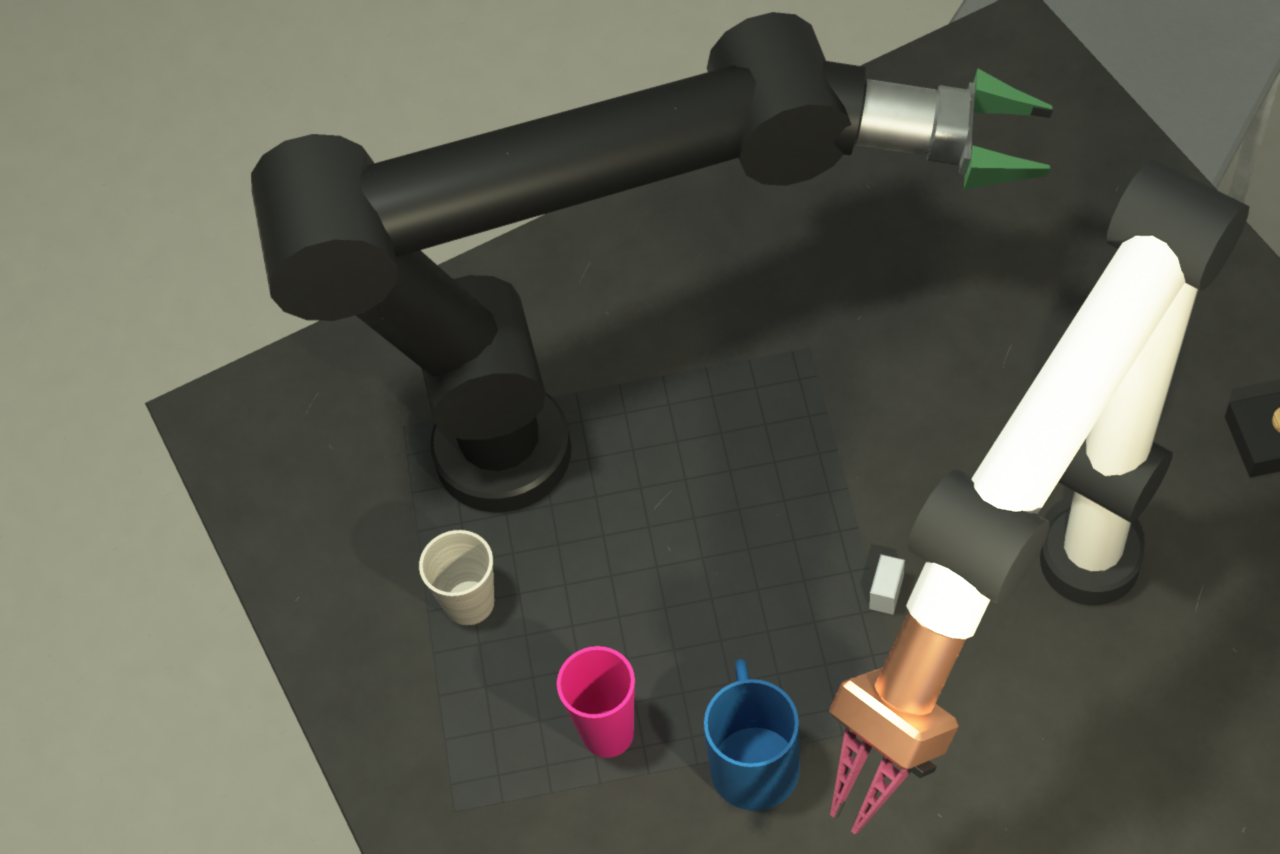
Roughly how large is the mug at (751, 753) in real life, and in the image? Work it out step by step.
True size ~ 11.7 cm
Edges: (749, 680), (754, 810)
Size in pixels = sqrt((754 - 749)**2 + (810 - 680)**2) = 130 px
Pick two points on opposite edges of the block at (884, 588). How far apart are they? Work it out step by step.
True size ~ 4.9 cm
Edges: (879, 610), (893, 558)
Size in pixels = sqrt((893 - 879)**2 + (610 - 558)**2) = 54 px
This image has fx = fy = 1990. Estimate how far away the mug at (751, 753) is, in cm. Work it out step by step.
Depth = focal length * true size / size in pixels = 1990 * 11.7 / 130 = 179.1 cm
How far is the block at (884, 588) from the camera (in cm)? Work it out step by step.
Depth = focal length * true size / size in pixels = 1990 * 4.9 / 54 = 180.6 cm
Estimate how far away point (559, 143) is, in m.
1.652
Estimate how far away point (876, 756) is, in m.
1.768
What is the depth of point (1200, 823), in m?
1.712
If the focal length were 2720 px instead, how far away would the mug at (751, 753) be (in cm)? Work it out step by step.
Depth = focal length * true size / size in pixels = 2720 * 11.7 / 130 = 244.8 cm
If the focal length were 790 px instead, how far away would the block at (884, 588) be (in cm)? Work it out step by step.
Depth = focal length * true size / size in pixels = 790 * 4.9 / 54 = 71.7 cm
